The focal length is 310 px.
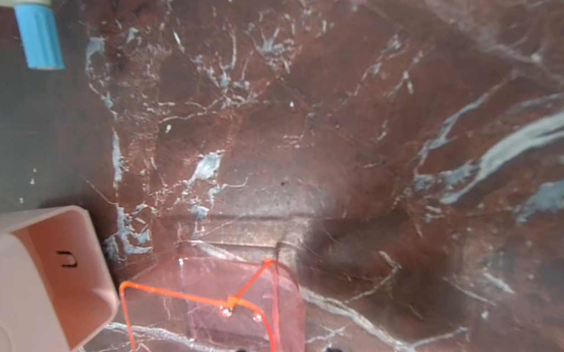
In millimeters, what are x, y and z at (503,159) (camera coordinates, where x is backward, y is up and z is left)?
(-90, 4, -65)

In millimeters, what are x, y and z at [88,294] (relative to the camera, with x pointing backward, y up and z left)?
(-149, -53, 93)

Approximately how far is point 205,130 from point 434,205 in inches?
3.33

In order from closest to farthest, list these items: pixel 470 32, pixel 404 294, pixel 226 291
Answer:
1. pixel 470 32
2. pixel 404 294
3. pixel 226 291

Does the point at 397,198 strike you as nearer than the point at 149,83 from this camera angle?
Yes

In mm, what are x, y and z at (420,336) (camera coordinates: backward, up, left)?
(-110, -54, -50)

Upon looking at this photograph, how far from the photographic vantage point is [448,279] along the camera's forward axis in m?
0.102

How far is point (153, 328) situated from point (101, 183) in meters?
0.071

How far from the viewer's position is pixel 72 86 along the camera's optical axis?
0.445ft

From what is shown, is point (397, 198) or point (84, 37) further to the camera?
point (84, 37)

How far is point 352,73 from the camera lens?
0.098m

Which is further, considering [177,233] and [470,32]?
[177,233]

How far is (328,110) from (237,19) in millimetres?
42

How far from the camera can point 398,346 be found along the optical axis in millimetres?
113

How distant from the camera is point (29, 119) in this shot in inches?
5.85

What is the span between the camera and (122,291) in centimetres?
15.5

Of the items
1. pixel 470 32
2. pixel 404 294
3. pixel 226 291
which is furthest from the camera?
pixel 226 291

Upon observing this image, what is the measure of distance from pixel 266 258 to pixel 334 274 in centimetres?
2.8

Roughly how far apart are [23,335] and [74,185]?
6.4 cm

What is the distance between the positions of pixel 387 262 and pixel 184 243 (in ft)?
0.277

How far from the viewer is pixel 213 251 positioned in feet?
0.429

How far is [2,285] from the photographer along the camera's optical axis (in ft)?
0.335

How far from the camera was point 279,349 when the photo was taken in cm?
13.1
